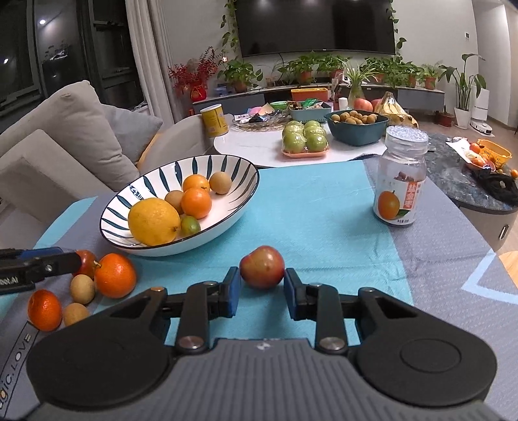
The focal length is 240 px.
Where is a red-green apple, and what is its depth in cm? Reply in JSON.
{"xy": [262, 266], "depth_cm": 14.3}
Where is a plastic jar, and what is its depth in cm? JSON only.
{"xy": [401, 176], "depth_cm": 17.4}
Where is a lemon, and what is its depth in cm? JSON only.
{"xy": [154, 221], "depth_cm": 19.1}
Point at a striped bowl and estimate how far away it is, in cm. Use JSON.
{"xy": [233, 165], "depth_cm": 28.7}
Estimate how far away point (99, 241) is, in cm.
24.5
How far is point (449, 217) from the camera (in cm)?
19.6
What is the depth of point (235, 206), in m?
0.24
